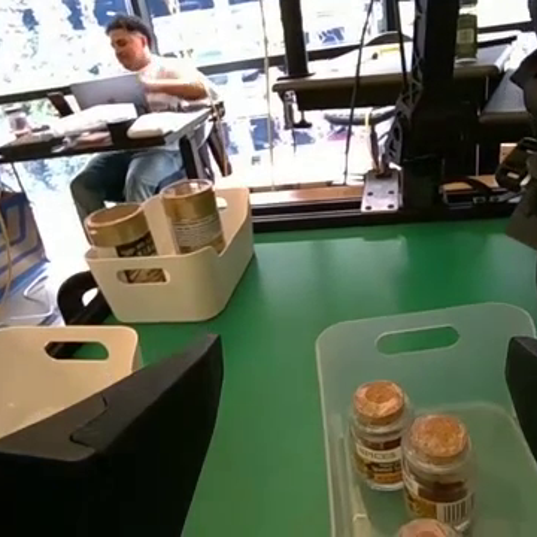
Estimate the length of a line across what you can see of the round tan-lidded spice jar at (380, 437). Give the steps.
Real size: about 6.4 cm
Endpoints: (380, 381), (380, 490)
Size in pixels = 490 - 381 = 109 px
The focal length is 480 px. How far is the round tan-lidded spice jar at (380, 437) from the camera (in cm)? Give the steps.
Distance = focal length * real size / size in pixels = 480 * 6.4 / 109 = 28.2 cm
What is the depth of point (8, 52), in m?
3.135
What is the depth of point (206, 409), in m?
0.094
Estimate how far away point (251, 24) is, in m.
3.010
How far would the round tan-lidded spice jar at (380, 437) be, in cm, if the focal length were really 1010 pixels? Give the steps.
Distance = focal length * real size / size in pixels = 1010 * 6.4 / 109 = 59.3 cm
